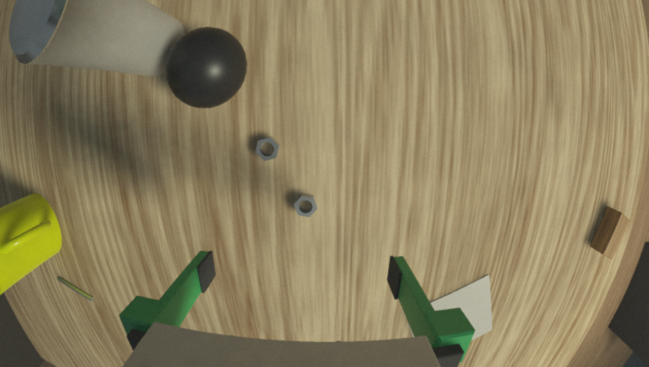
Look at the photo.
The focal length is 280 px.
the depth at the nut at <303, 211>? 8.6 inches.
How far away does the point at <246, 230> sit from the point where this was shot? 8.9 inches.
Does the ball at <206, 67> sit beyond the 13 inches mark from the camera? No.
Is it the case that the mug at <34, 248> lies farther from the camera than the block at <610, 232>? No.
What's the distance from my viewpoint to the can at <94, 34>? 3.5 inches.
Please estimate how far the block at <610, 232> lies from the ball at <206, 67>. 18.3 inches.
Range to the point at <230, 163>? 8.3 inches.
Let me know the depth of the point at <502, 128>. 8.2 inches.
